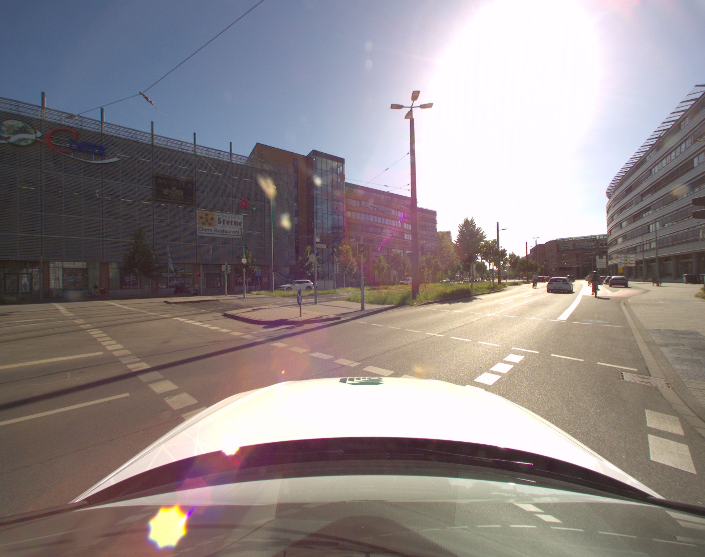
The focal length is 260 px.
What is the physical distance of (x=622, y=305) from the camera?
13392 millimetres

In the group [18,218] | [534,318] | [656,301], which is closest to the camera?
[534,318]

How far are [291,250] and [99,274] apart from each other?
30.0 m

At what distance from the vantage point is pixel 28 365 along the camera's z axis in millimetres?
4701

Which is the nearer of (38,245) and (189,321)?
(189,321)

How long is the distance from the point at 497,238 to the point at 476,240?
487 inches

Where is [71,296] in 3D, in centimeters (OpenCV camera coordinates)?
(-3500, 239, 3232)

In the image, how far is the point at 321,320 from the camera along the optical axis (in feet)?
30.9

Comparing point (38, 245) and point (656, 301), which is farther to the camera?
point (38, 245)

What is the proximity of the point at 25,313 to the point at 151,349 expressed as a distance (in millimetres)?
15045

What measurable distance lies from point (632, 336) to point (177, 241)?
4844cm

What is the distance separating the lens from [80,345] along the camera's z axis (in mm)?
6097

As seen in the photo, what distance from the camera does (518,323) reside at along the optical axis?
8656 millimetres

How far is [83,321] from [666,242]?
70026 millimetres

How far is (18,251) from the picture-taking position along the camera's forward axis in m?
31.3

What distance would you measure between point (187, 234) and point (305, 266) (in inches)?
741

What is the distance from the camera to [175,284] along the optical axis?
133 ft

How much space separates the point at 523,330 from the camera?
24.6ft

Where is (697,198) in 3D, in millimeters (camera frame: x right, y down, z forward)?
(6825, -1560, 5300)

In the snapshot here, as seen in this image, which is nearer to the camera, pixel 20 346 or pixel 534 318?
pixel 20 346

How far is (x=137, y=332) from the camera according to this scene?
7.59m

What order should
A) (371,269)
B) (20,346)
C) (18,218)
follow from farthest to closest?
(371,269) → (18,218) → (20,346)

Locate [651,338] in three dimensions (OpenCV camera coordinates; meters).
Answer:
(7.14, 1.48, 6.41)
